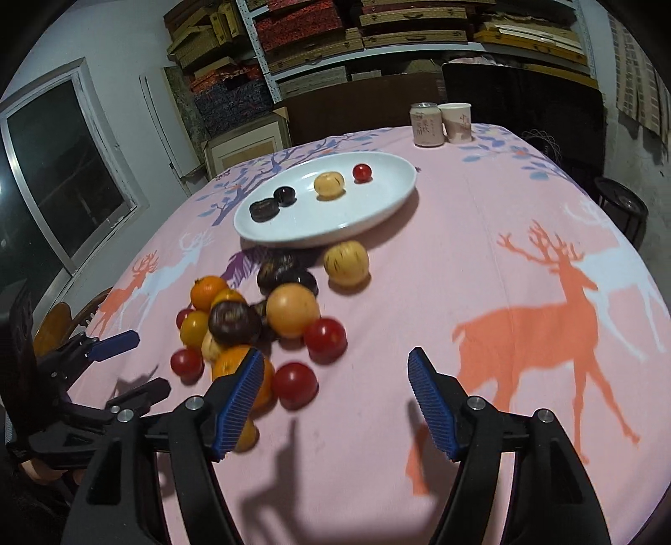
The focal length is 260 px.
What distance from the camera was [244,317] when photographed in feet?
0.60

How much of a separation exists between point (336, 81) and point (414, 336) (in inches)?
56.97

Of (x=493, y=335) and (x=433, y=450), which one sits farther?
(x=493, y=335)

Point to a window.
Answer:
[55, 176]

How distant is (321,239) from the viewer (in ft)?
0.82

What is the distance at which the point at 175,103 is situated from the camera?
1.11 meters

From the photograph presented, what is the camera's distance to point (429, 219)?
10.86 inches

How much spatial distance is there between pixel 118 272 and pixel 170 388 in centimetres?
134.3

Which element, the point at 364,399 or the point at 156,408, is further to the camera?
the point at 156,408

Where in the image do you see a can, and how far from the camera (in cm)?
(427, 124), 41.1 cm

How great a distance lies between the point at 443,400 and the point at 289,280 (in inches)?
7.02

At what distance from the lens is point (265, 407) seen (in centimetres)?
17.1

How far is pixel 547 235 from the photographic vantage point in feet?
0.67

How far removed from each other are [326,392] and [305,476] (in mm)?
62

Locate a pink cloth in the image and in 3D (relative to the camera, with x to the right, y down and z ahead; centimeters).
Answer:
(482,260), at (13.4, -2.4, 21.2)

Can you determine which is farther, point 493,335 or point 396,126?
point 396,126

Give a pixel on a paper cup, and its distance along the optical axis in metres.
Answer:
(458, 117), 0.391 metres

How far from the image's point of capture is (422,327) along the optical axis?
0.607 feet

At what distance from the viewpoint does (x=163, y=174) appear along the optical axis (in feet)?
3.96

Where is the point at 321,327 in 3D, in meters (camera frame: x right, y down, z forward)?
(-0.011, 0.029, 0.180)

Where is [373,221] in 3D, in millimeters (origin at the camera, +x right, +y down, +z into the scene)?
(36, -65, 255)
